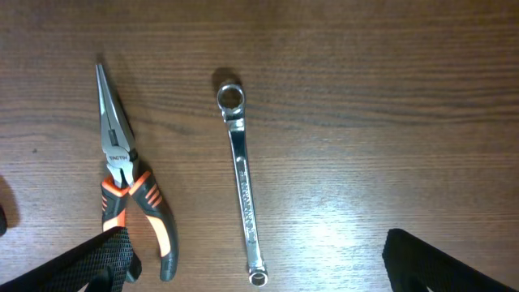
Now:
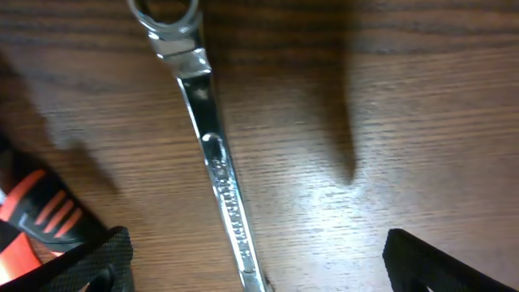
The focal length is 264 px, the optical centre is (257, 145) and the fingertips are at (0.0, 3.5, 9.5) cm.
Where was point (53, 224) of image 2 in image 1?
[151, 200]
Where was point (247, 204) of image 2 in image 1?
[254, 201]
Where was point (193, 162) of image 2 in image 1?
[228, 173]
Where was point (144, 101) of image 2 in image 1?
[209, 140]
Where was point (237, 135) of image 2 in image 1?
[252, 160]
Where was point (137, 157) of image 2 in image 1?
[198, 168]
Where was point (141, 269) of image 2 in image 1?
[184, 242]
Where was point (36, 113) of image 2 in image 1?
[155, 141]
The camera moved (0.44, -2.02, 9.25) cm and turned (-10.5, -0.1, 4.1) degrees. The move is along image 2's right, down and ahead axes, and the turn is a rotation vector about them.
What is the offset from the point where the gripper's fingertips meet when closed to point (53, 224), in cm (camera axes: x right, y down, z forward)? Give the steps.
In image 1: (151, 200)
Lens distortion: small
With the camera's turn undone = (151, 200) rotated by (10.5, 0.1, -4.1) degrees = (156, 158)
Disparity in x = 156 − 53 = 103 px
Pixels from centre = 156 − 257 = -101 px
Depth = (focal length × move right − pixels from centre × move ahead) / disparity = (264 × 0.44 − (-101) × 9.25) / 103 = (116.16 − (-934.25)) / 103 = 1050.41 / 103 = 10.2 cm
Right of the camera = (x − centre x) × depth / focal length = (53 − 257) × 10.2 / 264 = -7.9 cm
Down from the camera = (y − centre y) × depth / focal length = (224 − 145) × 10.2 / 264 = 3.1 cm
From the fingertips = (right, down, depth) − fingertips = (-7.9, 3.1, 10.2) − (0.0, 3.5, 9.5) = (-7.9, -0.4, 0.7) cm
Between the fingers? no
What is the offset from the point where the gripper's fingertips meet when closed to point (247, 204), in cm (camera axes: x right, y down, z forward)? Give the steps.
In image 1: (254, 201)
Lens distortion: small
With the camera's turn undone = (254, 201) rotated by (10.5, 0.1, -4.1) degrees = (257, 152)
Disparity in y = 152 − 204 = -52 px
Pixels from centre = 152 − 145 = 7 px
Depth = (focal length × move down − pixels from centre × move ahead) / disparity = (264 × (-2.02) − 7 × 9.25) / (-52) = (-533.28 − 64.75) / (-52) = -598.03 / (-52) = 11.5 cm
Right of the camera = (x − centre x) × depth / focal length = (247 − 257) × 11.5 / 264 = -0.4 cm
Down from the camera = (y − centre y) × depth / focal length = (204 − 145) × 11.5 / 264 = 2.6 cm
From the fingertips = (right, down, depth) − fingertips = (-0.4, 2.6, 11.5) − (0.0, 3.5, 9.5) = (-0.4, -0.9, 2.0) cm
Between the fingers? no
